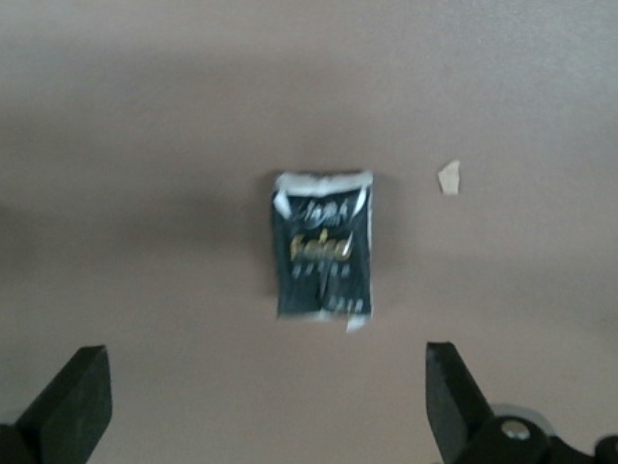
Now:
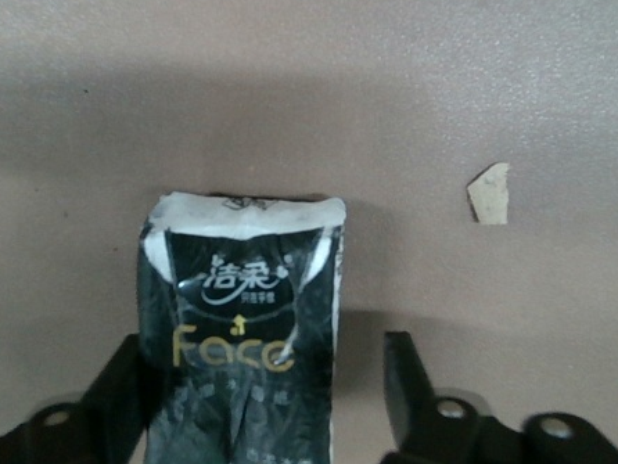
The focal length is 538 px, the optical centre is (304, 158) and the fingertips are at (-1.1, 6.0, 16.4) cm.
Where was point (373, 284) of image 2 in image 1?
[387, 222]
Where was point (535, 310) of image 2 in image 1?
[474, 242]
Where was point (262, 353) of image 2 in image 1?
[335, 251]
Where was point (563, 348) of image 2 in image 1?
[489, 261]
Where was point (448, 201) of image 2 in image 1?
[427, 180]
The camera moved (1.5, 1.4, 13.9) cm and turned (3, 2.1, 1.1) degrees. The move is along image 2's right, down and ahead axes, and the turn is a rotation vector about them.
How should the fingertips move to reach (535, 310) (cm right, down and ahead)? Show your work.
Same point in image 1: (474, 242)
Lens distortion: small
Without the rotation = (474, 242) rotated by (-3, -2.1, -1.1) degrees = (456, 267)
Parallax in x = 456 - 535 = -79 px
Pixels from centre = 456 - 304 = 152 px
Depth = (focal length · move right - pixels from centre · move ahead) / parallax = (538 · 1.5 - 152 · 13.9) / (-79) = (807 - 2112.8) / (-79) = -1305.8 / (-79) = 16.5 cm
Right of the camera = (x - centre x) · depth / focal length = (535 - 304) · 16.5 / 538 = 7.1 cm
Down from the camera = (y - centre y) · depth / focal length = (310 - 158) · 16.5 / 538 = 4.7 cm
Offset = (right, down, depth) - fingertips = (7.1, 4.7, 16.5) - (-1.1, 6.0, 16.4) = (8.2, -1.3, 0.1) cm
Between the fingers? no
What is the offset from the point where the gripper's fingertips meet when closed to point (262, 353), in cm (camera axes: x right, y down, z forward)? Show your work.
Same point in image 1: (335, 251)
Lens distortion: small
Without the rotation = (335, 251) rotated by (-3, -2.1, -1.1) degrees = (318, 280)
Parallax in y = 280 - 353 = -73 px
Pixels from centre = 280 - 158 = 122 px
Depth = (focal length · move down - pixels from centre · move ahead) / parallax = (538 · 1.4 - 122 · 13.9) / (-73) = (753.2 - 1695.8) / (-73) = -942.6 / (-73) = 12.9 cm
Right of the camera = (x - centre x) · depth / focal length = (262 - 304) · 12.9 / 538 = -1.0 cm
Down from the camera = (y - centre y) · depth / focal length = (353 - 158) · 12.9 / 538 = 4.7 cm
Offset = (right, down, depth) - fingertips = (-1.0, 4.7, 12.9) - (-1.1, 6.0, 16.4) = (0.1, -1.3, -3.5) cm
Between the fingers? maybe
